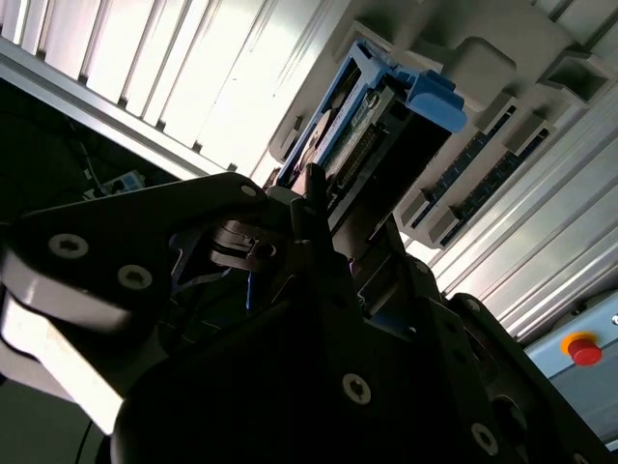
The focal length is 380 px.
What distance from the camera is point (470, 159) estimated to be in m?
0.333

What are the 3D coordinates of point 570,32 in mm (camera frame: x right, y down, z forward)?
(214, -161, 308)

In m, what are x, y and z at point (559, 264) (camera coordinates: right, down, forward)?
(0.276, 0.037, 0.414)

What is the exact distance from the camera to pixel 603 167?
0.360m

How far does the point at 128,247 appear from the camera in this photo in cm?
7.6

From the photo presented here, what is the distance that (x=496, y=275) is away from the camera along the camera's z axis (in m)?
0.427

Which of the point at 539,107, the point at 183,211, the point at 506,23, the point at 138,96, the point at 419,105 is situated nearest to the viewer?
the point at 183,211

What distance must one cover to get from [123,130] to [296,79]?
17.8 cm

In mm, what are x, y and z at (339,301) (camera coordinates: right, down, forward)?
(7, 16, 87)

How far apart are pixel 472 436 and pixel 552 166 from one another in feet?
1.222

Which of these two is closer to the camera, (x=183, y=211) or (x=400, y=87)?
(x=183, y=211)

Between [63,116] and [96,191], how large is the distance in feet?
0.851

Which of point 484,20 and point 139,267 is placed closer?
point 139,267

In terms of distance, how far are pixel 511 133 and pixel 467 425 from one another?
33.2 cm

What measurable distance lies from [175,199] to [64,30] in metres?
0.341

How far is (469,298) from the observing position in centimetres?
12.7

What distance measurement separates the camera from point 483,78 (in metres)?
0.197

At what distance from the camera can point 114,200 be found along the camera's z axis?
85 mm

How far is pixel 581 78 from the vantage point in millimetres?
296

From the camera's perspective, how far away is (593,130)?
1.131ft

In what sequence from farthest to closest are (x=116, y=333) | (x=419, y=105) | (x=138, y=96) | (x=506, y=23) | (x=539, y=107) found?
1. (x=138, y=96)
2. (x=539, y=107)
3. (x=506, y=23)
4. (x=419, y=105)
5. (x=116, y=333)

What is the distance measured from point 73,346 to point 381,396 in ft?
0.181

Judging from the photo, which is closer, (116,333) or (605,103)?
(116,333)
